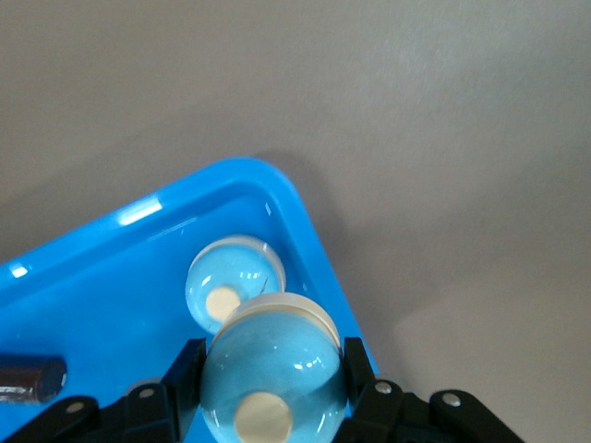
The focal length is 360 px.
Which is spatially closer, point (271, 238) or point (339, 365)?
point (339, 365)

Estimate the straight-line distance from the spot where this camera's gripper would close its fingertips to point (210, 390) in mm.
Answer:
42

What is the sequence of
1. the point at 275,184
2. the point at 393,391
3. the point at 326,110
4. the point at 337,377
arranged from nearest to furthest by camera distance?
the point at 393,391 < the point at 337,377 < the point at 275,184 < the point at 326,110

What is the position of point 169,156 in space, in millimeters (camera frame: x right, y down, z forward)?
(-85, -44, 235)

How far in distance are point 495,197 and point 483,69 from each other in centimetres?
7.9

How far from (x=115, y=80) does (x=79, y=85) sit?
0.081ft

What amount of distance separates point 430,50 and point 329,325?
0.576 ft

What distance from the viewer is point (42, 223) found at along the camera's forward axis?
0.247m

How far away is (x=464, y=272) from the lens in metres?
0.236

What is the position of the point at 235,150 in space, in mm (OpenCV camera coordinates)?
(-40, -47, 232)

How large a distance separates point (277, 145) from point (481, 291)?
166 mm

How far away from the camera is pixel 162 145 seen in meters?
0.234

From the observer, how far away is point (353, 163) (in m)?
0.229

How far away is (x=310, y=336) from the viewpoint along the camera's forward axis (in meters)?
0.133

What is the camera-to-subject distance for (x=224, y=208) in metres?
0.237

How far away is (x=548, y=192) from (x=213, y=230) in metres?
0.217

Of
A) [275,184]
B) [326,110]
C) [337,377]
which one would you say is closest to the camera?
[337,377]

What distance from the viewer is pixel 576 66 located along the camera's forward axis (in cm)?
21.2

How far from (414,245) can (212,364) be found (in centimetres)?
15.4

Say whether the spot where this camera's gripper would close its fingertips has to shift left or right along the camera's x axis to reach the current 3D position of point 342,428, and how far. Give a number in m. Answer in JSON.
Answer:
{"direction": "right", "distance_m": 0.022}

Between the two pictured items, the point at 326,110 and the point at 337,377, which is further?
the point at 326,110

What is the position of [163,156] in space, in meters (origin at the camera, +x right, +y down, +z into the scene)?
(-0.088, -0.044, 0.235)

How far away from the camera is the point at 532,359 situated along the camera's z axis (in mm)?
242

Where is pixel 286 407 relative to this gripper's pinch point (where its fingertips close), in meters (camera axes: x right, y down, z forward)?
(0.007, 0.002, -0.046)

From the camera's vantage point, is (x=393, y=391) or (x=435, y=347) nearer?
(x=393, y=391)

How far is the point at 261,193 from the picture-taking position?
20.7 cm

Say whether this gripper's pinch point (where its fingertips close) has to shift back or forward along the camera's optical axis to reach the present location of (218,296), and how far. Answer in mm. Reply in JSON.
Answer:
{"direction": "forward", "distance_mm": 36}
